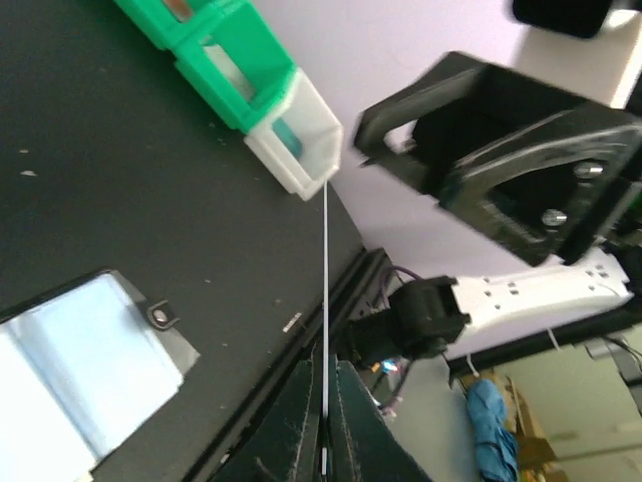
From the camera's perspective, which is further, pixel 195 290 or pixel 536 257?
pixel 195 290

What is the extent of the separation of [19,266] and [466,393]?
819 millimetres

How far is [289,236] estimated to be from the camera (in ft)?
1.71

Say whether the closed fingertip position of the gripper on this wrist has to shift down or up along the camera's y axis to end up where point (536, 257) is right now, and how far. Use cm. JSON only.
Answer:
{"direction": "up", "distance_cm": 2.7}

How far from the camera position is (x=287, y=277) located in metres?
0.47

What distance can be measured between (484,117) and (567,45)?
0.04 metres

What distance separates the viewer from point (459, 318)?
435mm

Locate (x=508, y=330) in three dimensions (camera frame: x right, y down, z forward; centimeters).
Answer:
(36.7, 17.2, 76.5)

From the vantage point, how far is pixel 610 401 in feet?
8.50

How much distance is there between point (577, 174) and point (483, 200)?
1.88 inches

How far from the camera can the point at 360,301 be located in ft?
1.92

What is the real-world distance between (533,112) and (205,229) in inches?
12.22

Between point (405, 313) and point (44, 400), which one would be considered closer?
point (44, 400)

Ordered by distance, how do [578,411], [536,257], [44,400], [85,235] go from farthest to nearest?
[578,411]
[85,235]
[44,400]
[536,257]

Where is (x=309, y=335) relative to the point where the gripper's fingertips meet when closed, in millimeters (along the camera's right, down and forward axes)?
(-14, 75, 366)

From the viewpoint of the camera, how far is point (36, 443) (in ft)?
0.67

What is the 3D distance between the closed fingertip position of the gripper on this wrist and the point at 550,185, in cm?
12.0

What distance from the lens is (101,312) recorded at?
25.8cm

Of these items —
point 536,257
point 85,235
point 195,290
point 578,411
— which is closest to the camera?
point 536,257

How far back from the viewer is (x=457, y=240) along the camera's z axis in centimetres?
75.2

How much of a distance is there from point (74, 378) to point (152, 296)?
89 millimetres

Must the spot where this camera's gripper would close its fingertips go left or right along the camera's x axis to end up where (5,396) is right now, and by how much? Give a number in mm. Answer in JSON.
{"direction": "left", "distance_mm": 165}

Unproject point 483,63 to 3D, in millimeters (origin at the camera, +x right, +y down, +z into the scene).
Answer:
(71, -79, 170)

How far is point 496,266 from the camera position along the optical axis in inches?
29.31

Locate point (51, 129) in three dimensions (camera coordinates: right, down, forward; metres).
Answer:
(-0.208, -0.088, 0.299)

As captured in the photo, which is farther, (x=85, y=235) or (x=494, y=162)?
(x=85, y=235)

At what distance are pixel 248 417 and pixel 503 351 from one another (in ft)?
1.99
